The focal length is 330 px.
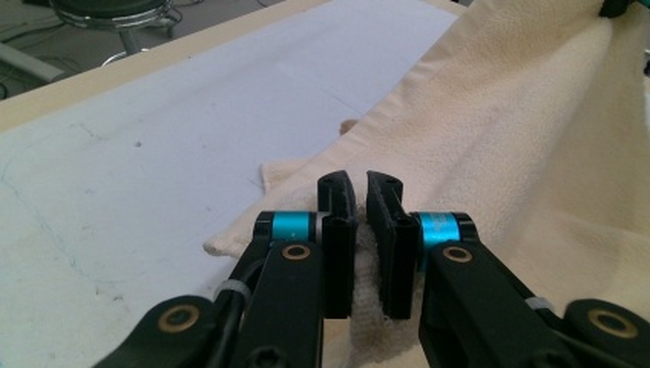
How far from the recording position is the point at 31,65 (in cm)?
123.2

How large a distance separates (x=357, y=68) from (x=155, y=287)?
0.332m

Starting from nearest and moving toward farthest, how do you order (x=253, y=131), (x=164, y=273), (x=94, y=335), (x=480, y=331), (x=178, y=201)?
(x=480, y=331) < (x=94, y=335) < (x=164, y=273) < (x=178, y=201) < (x=253, y=131)

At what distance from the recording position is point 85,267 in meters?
0.221

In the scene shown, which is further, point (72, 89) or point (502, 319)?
point (72, 89)

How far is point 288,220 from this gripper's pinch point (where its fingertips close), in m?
0.033

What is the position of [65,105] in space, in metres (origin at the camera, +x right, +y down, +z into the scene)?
(-0.257, -0.078, 0.327)

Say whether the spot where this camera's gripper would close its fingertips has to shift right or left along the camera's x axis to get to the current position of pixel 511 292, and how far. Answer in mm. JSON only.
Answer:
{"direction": "right", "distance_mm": 23}

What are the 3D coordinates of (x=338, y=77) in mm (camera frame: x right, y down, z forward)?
(18, -128, 403)

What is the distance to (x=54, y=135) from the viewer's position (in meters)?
0.295

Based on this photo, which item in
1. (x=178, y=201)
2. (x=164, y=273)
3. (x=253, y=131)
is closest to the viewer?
(x=164, y=273)

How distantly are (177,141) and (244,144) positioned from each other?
61 millimetres

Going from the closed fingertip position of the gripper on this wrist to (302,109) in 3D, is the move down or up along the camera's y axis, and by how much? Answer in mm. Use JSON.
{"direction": "up", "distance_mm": 85}

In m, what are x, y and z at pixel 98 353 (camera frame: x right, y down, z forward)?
(-0.130, 0.098, 0.190)

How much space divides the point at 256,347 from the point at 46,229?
10.50 inches

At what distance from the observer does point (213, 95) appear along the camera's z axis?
353mm

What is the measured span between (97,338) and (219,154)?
16.3cm

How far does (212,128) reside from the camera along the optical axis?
321 millimetres

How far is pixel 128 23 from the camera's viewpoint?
3.006 ft

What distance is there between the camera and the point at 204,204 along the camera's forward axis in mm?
263

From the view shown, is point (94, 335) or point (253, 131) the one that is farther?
point (253, 131)

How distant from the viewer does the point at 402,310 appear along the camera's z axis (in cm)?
8.1

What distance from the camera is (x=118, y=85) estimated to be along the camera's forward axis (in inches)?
13.92

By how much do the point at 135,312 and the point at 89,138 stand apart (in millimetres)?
177

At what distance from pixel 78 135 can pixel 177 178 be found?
10.8 cm

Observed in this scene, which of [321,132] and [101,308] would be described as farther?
[321,132]

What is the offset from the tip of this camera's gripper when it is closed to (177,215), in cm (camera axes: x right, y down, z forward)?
(-12.3, 1.8, 14.2)
